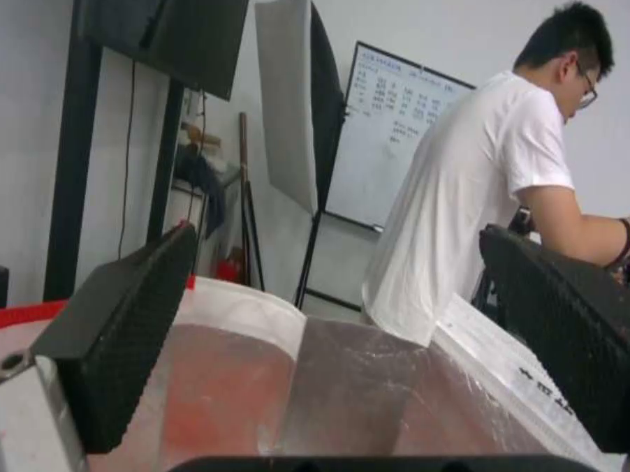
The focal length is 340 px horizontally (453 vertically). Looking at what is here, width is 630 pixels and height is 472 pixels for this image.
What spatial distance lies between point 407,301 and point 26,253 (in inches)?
36.76

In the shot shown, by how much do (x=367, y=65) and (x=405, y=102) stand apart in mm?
325

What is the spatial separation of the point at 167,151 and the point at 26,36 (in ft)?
1.886

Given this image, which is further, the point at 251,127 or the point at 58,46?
the point at 251,127

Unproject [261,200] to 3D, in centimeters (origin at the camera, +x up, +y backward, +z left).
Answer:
(21.0, -268.1, 42.2)

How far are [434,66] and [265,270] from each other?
176.7cm

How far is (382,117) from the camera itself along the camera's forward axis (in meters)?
2.335

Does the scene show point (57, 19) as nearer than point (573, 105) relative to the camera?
Yes

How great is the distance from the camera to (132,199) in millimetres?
1071

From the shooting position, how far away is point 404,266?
0.974 meters

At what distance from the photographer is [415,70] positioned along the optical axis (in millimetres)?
2310

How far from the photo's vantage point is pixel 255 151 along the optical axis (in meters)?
2.609

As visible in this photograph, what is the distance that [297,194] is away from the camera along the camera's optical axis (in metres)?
1.629

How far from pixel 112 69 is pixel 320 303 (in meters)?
2.150

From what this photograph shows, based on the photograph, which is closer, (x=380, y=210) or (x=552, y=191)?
(x=552, y=191)

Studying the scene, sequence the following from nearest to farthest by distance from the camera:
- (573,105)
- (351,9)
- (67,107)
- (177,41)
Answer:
(67,107) → (177,41) → (573,105) → (351,9)

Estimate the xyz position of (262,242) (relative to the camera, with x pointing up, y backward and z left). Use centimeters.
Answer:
(-4.0, -274.0, 42.0)

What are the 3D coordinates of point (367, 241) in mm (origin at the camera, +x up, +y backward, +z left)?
(-35, -2692, -412)

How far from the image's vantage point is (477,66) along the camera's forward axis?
255.9cm

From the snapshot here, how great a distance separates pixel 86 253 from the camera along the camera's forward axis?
0.896 meters

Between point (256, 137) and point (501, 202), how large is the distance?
198.9 cm

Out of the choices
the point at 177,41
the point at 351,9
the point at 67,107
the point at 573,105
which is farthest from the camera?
the point at 351,9

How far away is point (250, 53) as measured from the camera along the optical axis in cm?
245.5
